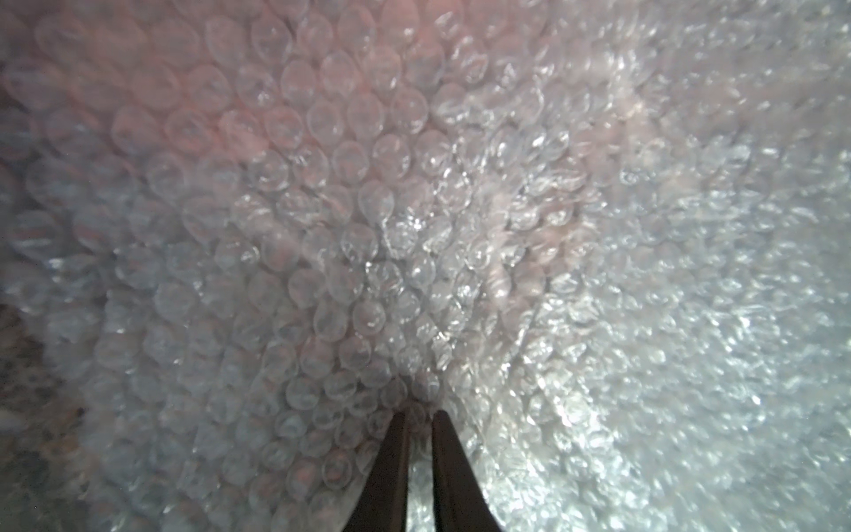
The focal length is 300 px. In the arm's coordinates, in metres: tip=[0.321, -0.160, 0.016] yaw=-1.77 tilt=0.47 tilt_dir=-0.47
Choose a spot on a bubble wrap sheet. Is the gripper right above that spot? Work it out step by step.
Bubble wrap sheet: pixel (341, 213)
Spot straight below the gripper: (419, 426)
Gap right in the image ≈ -0.023 m
Gap up in the image ≈ 0.063 m
Image right, in the arm's axes = (cos(yaw), sin(yaw)) = (cos(-1.77), sin(-1.77)) = (-0.198, -0.980)
Image up, in the arm's axes = (-sin(yaw), cos(yaw)) = (0.980, -0.198)
Move = gap right · image right + gap up · image up = -0.023 · (-0.198, -0.980) + 0.063 · (0.980, -0.198) = (0.066, 0.010) m
Target = tip + move = (0.321, -0.160) + (0.066, 0.010) = (0.387, -0.150) m
Distance to move = √(0.066² + 0.010²) = 0.067 m
Lined up (within 0.02 m)? 0.067 ≥ 0.02, so no
